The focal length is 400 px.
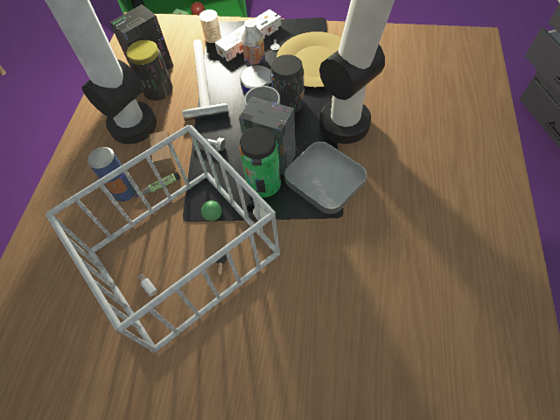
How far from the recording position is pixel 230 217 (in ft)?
2.839

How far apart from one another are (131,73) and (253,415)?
72.8 cm

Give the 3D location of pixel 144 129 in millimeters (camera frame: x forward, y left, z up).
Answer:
(962, 322, 193)

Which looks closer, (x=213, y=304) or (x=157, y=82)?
(x=213, y=304)

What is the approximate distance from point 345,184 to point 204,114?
388 millimetres

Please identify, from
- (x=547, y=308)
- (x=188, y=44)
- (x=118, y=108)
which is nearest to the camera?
(x=547, y=308)

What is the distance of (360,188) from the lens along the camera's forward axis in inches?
34.59

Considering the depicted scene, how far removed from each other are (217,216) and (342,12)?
1.778m

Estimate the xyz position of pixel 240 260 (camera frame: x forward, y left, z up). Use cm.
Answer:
(81.8, 8.1, -10.2)

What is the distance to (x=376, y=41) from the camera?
0.728 metres

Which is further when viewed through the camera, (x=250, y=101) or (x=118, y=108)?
(x=118, y=108)

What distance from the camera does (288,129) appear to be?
81.4 centimetres

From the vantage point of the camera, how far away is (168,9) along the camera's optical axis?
7.291 feet

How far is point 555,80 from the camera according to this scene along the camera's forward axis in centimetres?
143.7

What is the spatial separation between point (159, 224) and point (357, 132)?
485 millimetres

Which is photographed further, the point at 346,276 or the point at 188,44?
the point at 188,44

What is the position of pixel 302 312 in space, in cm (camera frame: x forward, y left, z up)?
(75.9, -4.2, -19.3)

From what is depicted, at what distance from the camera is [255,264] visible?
81.1 centimetres

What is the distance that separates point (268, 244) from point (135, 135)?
42.7 centimetres

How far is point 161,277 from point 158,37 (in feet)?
2.019

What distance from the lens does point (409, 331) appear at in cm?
73.3

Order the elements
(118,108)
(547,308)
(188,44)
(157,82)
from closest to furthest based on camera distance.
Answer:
(547,308) → (118,108) → (157,82) → (188,44)

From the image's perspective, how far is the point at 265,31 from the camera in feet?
3.721
